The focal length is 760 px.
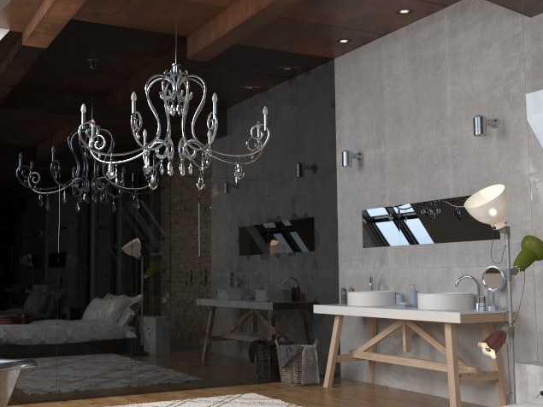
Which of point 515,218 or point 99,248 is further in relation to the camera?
point 99,248

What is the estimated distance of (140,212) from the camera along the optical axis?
696cm

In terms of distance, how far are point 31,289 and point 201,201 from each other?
1.77m

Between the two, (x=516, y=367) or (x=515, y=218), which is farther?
(x=515, y=218)

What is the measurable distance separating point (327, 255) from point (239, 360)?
4.74 ft

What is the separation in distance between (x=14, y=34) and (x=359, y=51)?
3.35 m

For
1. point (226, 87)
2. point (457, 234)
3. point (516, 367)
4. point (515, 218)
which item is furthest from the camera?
point (226, 87)

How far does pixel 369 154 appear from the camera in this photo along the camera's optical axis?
7.53 meters

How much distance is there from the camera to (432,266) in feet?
21.8

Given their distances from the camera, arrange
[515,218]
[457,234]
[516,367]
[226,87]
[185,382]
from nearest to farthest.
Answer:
[516,367] < [515,218] < [457,234] < [185,382] < [226,87]

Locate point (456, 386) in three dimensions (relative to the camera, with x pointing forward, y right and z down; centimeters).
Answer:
(563, 137, 136)

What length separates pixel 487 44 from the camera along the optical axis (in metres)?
6.16

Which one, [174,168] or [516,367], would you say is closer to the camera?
[516,367]

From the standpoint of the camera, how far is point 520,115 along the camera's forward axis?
19.1 ft

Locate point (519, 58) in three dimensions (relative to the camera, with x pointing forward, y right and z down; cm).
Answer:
(586, 191, -112)

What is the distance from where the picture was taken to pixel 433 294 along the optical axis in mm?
5953

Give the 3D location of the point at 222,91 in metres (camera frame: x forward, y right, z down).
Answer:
(7.47, -0.48, -1.10)

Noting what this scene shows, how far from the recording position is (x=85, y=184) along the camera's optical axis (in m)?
6.73

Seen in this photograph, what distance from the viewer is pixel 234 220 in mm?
7411

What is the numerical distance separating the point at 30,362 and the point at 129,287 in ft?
8.71

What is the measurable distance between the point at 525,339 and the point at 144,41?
425cm

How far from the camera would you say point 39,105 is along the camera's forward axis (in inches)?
260

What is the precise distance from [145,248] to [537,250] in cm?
363
